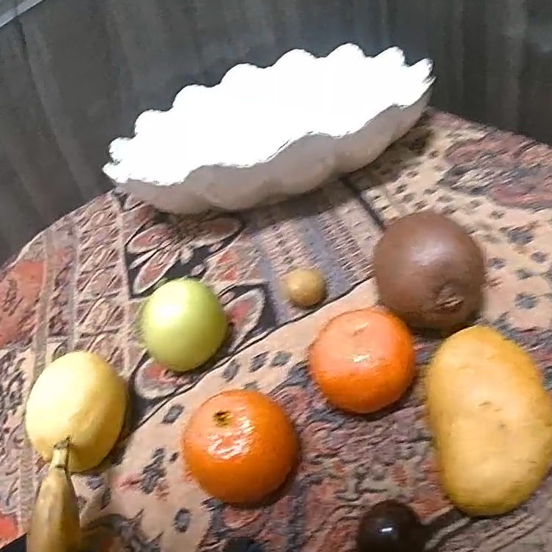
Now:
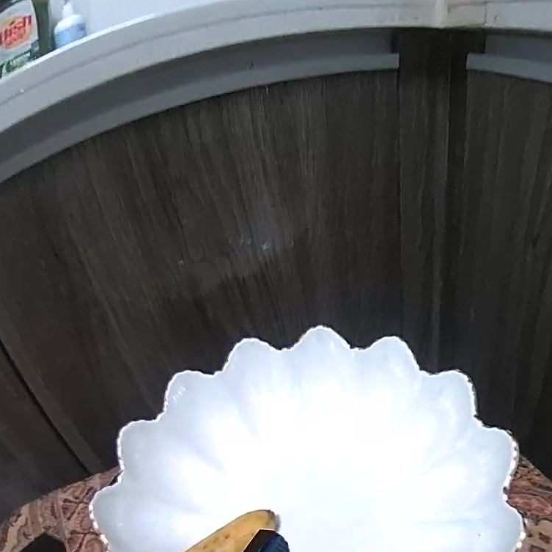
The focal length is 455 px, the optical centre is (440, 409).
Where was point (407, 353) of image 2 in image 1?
[355, 51]
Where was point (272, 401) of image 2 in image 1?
[255, 96]
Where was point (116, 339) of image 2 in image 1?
[136, 91]
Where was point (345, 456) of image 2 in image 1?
[308, 114]
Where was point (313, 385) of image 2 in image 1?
[286, 82]
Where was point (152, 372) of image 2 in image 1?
hidden
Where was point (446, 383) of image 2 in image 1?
[381, 57]
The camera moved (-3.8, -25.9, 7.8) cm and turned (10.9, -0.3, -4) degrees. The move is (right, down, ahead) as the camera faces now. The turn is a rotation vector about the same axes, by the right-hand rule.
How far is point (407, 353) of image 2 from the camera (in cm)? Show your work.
Same point in image 1: (355, 51)
Lens distortion: too large to triangulate
Estimated depth ≈ 33.9 cm
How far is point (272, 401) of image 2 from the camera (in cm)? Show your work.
Same point in image 1: (255, 96)
Lens distortion: too large to triangulate
Estimated depth ≈ 34.1 cm
